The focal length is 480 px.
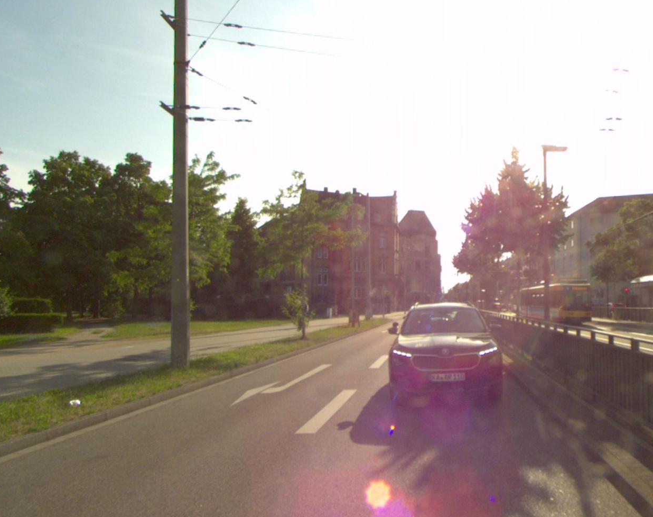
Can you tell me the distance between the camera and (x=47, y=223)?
40.1 metres

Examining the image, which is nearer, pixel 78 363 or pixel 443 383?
pixel 443 383

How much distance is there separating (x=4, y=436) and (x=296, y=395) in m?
4.08

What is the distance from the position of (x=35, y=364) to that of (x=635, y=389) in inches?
573

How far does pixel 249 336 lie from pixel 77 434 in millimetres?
16790

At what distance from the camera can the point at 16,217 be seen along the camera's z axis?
36192mm

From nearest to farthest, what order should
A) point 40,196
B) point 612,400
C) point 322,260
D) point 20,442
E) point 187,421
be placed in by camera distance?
point 612,400 < point 20,442 < point 187,421 < point 40,196 < point 322,260

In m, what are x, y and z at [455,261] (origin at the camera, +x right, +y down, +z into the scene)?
(9.70, 0.20, 34.08)

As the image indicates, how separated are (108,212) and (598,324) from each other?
3926 centimetres

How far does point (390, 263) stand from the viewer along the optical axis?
70010 mm

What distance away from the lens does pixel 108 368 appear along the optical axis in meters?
13.5

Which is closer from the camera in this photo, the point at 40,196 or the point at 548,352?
the point at 548,352

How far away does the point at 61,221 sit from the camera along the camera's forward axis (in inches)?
1527

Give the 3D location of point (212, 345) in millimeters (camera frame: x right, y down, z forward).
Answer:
(-3912, 3335, 19350)

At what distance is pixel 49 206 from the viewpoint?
1436 inches

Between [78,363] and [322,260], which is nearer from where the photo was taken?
[78,363]

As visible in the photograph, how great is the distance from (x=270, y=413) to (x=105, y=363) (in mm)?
8374

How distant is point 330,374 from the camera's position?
11.7 metres

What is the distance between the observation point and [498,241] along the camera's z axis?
14916 mm

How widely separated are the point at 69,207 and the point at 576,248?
64378mm

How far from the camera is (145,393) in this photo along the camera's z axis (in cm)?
961

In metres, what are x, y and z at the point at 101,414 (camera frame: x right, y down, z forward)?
(-3.23, 2.39, 8.10)

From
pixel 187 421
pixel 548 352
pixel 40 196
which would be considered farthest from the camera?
pixel 40 196
